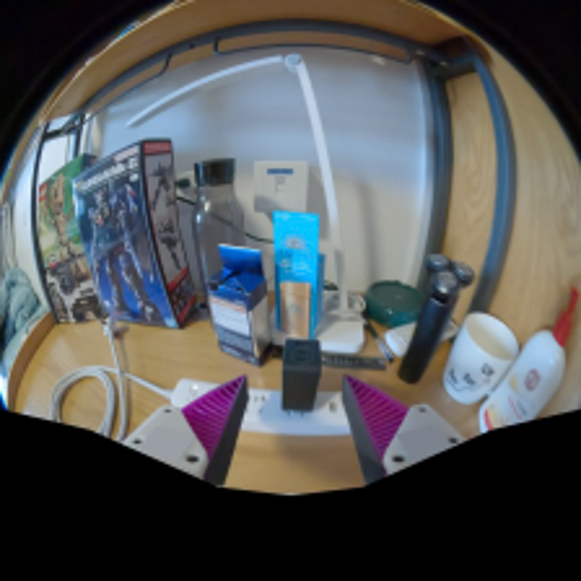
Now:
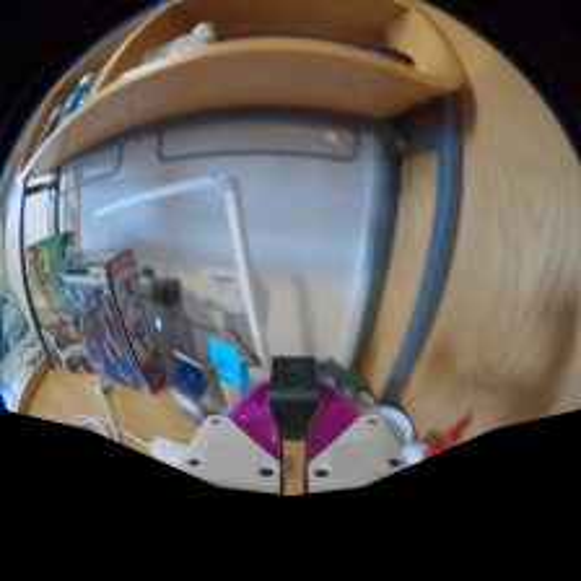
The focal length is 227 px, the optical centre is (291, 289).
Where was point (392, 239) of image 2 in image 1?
[452, 146]
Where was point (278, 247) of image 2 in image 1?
[339, 147]
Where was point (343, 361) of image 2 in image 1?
[409, 287]
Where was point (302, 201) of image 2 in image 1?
[359, 105]
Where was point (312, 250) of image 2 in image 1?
[375, 152]
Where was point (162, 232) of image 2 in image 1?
[202, 138]
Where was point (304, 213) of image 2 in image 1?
[363, 116]
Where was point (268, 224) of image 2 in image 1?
[326, 123]
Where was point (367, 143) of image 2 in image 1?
[410, 70]
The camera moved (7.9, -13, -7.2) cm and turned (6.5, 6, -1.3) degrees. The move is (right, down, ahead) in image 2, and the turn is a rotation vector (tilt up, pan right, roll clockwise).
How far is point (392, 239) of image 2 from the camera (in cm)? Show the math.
Same point in image 1: (452, 146)
Lens distortion: too large to triangulate
Depth ≈ 40.0 cm
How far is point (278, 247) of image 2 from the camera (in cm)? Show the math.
Same point in image 1: (339, 147)
Lens distortion: too large to triangulate
Depth ≈ 45.1 cm
